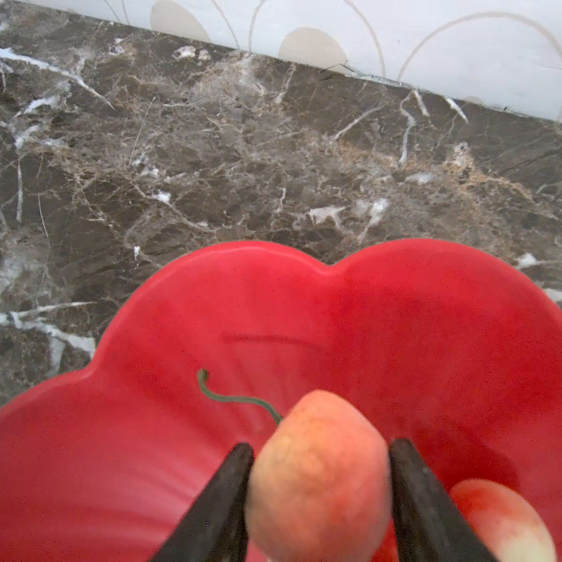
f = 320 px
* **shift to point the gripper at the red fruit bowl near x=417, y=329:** 0.035m right; 0.021m up
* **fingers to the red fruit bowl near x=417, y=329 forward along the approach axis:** 0.034m
